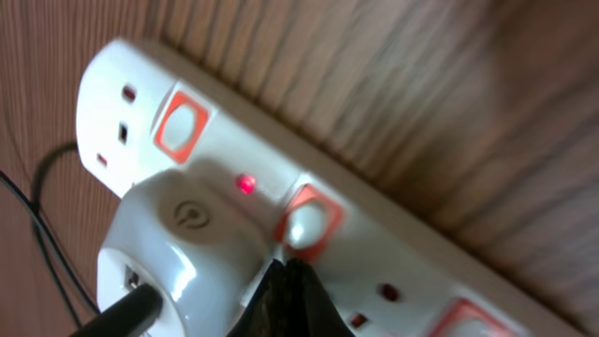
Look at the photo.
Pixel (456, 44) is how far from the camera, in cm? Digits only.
8.1
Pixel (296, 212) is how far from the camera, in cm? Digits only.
9.6
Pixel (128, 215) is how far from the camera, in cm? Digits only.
8.1
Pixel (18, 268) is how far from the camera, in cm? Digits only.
32.7
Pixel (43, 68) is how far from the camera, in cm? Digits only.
17.2
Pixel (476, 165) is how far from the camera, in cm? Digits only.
8.9
